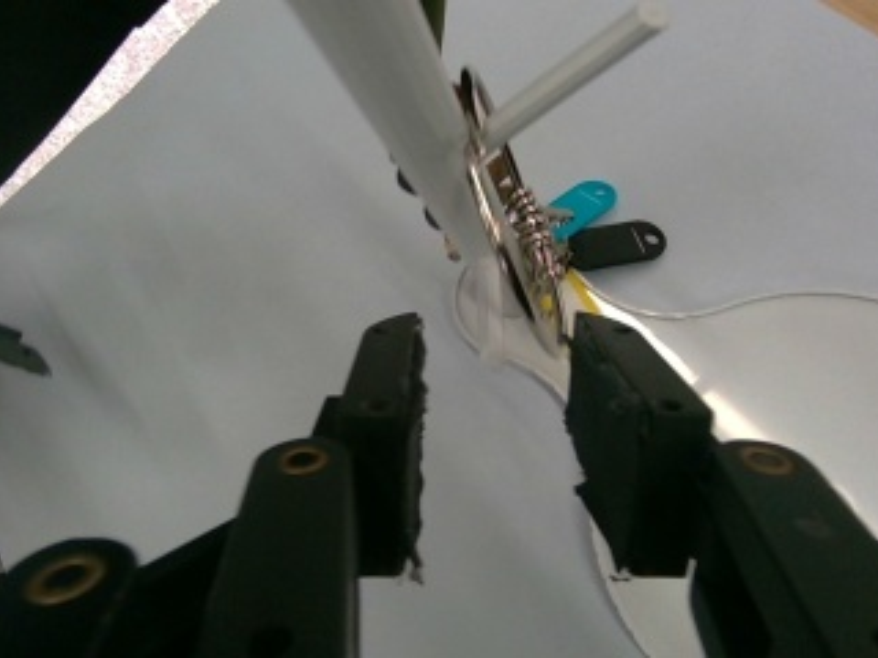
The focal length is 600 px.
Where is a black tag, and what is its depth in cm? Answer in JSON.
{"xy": [618, 245], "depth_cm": 26.6}
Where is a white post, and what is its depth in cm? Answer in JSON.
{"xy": [396, 94], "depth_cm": 11.5}
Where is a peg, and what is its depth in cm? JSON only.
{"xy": [572, 64], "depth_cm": 12.4}
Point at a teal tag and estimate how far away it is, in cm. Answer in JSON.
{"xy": [585, 201], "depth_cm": 27.8}
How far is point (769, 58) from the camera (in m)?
0.274
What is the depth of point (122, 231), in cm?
35.9
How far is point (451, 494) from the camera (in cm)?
26.9
